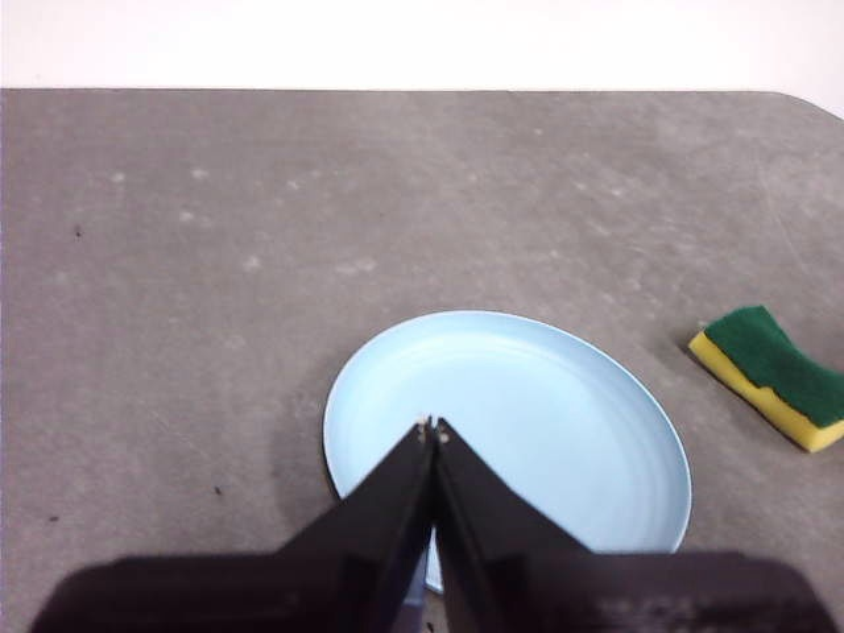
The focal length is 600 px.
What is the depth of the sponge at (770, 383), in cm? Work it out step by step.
Real size ≈ 4.5 cm
Edges: (753, 404), (798, 351)
Size in the image = √((798 - 753)² + (404 - 351)²) = 70 px
Distance = focal length × real size / size in the image = 600 × 4.5 / 70 = 38.6 cm
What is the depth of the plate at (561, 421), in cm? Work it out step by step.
Real size ≈ 20.2 cm
Edges: (333, 384), (686, 462)
Size in the image = √((686 - 333)² + (462 - 384)²) = 362 px
Distance = focal length × real size / size in the image = 600 × 20.2 / 362 = 33.5 cm
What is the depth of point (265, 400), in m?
0.35
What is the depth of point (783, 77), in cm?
100.8
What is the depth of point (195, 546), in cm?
28.1
